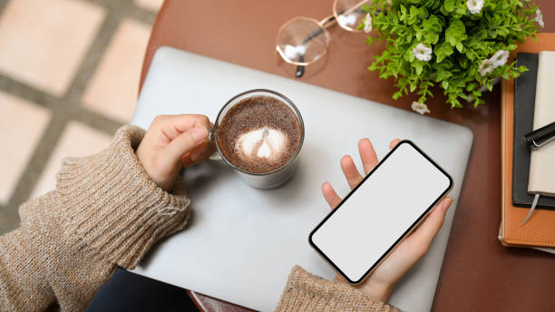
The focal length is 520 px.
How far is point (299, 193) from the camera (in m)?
0.51
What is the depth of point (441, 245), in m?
0.50
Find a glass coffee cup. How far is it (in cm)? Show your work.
Pixel: (260, 140)
Edges: (245, 92), (276, 187)
Apparent size = sqrt((276 - 245)**2 + (187 - 92)**2) = 100 px
Physical size ~ 9.3 cm
Depth = focal length * physical size / apparent size = 520 * 9.3 / 100 = 48.4 cm
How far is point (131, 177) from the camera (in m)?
0.50
